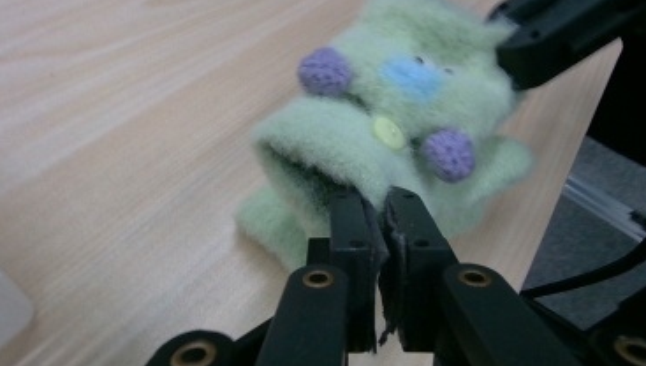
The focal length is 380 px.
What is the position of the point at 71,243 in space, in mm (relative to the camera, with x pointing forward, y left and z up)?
(148, 95, -23)

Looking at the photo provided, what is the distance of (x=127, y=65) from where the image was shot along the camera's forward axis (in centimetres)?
20.4

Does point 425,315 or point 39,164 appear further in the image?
point 39,164

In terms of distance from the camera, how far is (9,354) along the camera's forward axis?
0.13 meters

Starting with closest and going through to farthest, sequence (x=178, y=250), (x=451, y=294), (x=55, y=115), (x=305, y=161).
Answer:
(x=451, y=294), (x=305, y=161), (x=178, y=250), (x=55, y=115)

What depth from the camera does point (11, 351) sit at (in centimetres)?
12.6

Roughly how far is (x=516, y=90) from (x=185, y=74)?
16.2cm

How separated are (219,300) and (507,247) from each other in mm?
134

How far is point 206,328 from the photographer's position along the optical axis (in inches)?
5.49

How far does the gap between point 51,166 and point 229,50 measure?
109 mm

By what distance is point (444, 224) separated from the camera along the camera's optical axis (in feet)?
0.47

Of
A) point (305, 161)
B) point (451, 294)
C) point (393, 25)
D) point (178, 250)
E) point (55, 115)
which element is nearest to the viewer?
point (451, 294)

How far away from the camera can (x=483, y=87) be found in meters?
0.12

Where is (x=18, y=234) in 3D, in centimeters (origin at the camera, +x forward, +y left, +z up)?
(14.7, 11.3, -1.9)

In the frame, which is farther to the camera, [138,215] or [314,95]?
[138,215]

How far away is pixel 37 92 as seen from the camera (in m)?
0.18

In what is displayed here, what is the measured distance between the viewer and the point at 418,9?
131 mm

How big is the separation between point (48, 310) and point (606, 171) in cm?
155.4

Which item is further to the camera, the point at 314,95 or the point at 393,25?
the point at 393,25

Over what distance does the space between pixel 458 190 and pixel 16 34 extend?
228mm

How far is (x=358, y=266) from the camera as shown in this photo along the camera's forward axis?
0.232ft

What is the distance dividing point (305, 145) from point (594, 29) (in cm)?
10.3

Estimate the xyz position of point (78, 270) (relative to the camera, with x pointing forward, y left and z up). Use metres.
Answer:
(0.143, 0.090, -0.032)
